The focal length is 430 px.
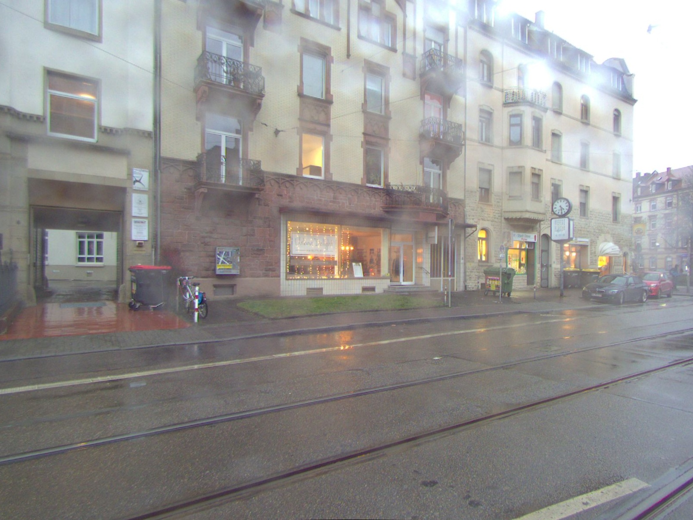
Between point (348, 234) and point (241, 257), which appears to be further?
point (348, 234)

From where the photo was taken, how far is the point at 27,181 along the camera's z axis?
553 inches

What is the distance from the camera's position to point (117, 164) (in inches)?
579

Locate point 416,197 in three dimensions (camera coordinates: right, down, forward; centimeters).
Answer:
(370, -314, 2243)

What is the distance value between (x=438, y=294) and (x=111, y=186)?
45.9ft

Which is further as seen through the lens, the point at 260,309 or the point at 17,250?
the point at 17,250

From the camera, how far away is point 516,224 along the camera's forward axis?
27.1 meters

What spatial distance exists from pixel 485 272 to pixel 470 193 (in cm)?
546

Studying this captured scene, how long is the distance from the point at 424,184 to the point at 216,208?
415 inches

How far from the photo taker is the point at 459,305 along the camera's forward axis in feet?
51.9

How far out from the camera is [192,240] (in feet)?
53.4

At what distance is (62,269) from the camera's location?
34154 millimetres

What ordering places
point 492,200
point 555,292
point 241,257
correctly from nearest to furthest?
1. point 241,257
2. point 555,292
3. point 492,200

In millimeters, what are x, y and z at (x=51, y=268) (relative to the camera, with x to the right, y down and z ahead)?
(-23217, 617, 34017)

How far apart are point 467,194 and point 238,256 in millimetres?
14187

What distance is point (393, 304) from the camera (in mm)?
14495

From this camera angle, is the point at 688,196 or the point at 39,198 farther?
the point at 688,196

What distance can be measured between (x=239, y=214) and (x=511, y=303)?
11.9 meters

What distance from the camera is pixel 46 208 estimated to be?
54.2ft

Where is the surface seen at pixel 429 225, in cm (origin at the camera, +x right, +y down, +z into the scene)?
(439, -176, 2257)

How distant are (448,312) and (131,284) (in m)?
10.8

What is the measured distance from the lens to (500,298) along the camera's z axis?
1890 cm

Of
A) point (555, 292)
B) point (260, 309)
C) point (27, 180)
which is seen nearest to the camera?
point (260, 309)
